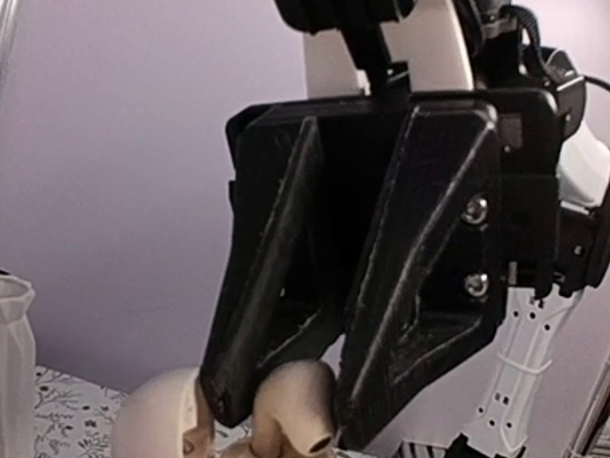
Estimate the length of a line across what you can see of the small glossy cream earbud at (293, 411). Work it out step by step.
True size ~ 1.4 cm
Endpoints: (253, 411), (332, 411)
Size in pixels = 332 - 253 = 79 px
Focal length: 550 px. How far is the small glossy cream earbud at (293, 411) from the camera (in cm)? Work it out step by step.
Depth = focal length * true size / size in pixels = 550 * 1.4 / 79 = 9.7 cm
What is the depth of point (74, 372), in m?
0.833
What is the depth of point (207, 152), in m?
0.733
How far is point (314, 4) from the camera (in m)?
0.121
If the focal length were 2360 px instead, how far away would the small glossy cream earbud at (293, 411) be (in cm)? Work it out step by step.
Depth = focal length * true size / size in pixels = 2360 * 1.4 / 79 = 41.8 cm
